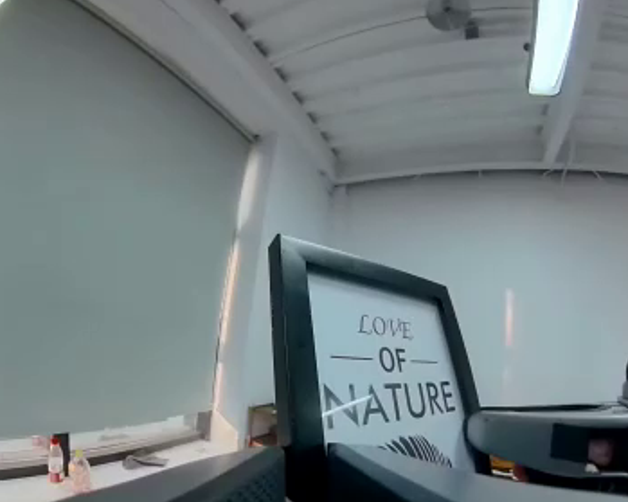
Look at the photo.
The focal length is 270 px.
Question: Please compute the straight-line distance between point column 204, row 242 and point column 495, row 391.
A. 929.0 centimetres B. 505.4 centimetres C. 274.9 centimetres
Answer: C. 274.9 centimetres

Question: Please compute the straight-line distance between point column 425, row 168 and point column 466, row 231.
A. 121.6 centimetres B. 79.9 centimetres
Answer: B. 79.9 centimetres

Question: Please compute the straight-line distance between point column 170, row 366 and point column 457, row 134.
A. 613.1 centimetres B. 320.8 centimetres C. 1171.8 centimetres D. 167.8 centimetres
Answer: B. 320.8 centimetres

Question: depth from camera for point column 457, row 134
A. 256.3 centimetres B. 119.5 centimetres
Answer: A. 256.3 centimetres

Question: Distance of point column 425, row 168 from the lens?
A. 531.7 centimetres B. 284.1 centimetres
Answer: B. 284.1 centimetres

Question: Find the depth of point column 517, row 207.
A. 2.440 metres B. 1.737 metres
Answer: A. 2.440 metres

